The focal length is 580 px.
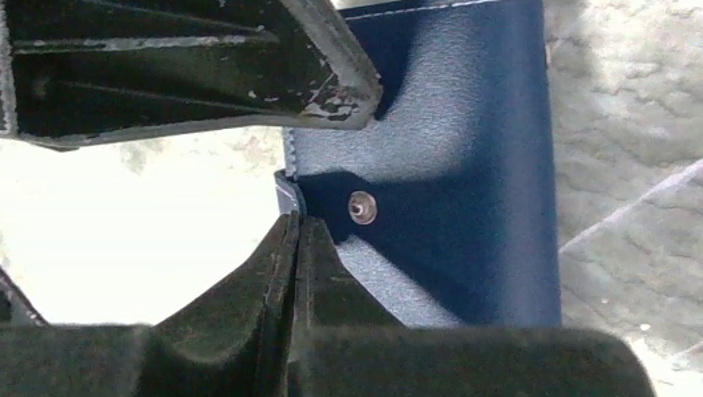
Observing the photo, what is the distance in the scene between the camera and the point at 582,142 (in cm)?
14.2

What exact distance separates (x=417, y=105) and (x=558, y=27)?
3.8cm

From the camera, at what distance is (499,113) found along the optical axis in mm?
131

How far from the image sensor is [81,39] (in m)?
0.099

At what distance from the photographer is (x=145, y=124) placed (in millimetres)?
120

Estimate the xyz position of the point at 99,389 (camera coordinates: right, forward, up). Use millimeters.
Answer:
(-14, 31, -10)

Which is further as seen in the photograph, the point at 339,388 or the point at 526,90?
the point at 526,90

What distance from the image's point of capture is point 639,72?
13.0 cm

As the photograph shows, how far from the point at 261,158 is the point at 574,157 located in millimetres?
110

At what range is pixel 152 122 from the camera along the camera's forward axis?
0.395 feet

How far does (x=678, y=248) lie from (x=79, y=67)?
0.138 meters

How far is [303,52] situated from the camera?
121mm

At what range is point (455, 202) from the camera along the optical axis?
0.141 meters

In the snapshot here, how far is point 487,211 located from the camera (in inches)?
5.40

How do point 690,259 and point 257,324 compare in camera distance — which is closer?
point 257,324

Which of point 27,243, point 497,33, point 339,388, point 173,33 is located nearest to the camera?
point 339,388

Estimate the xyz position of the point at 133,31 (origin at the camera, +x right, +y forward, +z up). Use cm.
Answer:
(-4.1, 10.4, 3.1)

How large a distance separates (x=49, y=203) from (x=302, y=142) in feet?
0.757

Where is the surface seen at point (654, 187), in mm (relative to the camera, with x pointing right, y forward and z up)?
(69, 136, 3)

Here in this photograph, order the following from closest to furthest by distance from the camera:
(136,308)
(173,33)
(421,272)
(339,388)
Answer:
(339,388), (173,33), (421,272), (136,308)

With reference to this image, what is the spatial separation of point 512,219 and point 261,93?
6.4cm

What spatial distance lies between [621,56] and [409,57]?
4.8 cm

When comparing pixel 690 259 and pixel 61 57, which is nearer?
pixel 61 57
